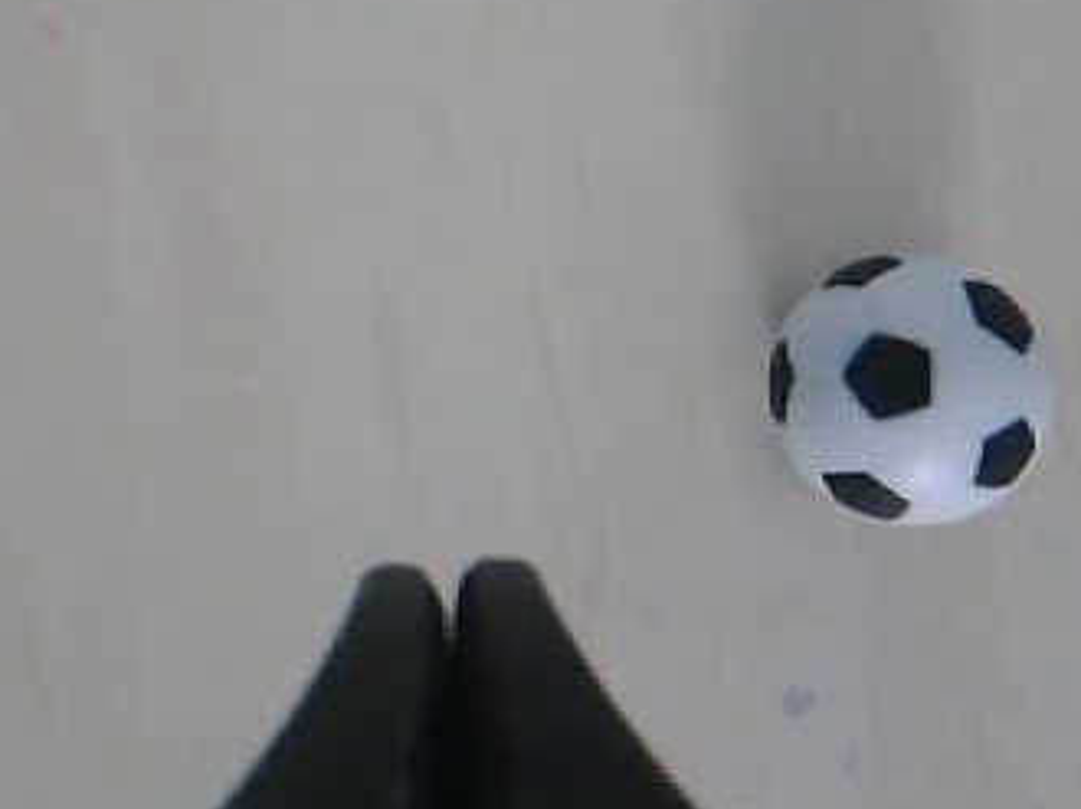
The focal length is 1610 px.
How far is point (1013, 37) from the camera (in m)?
0.24
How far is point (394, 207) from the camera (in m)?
0.23
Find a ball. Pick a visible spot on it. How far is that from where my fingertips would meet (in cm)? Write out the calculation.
Where the fingertips would meet: at (456, 680), depth: about 12.0 cm
Ball: at (915, 388), depth: about 19.7 cm
Forward = object depth - fingertip depth = 19.7 - 12.0 = 7.7 cm
Right of the fingertips: about 5.6 cm
Down from the fingertips: about -1.5 cm
Distance = sqrt(forward^2 + right^2 + down^2) = sqrt(7.7^2 + 5.6^2 + (-1.5)^2) = 9.6 cm
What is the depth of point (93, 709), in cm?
21.7
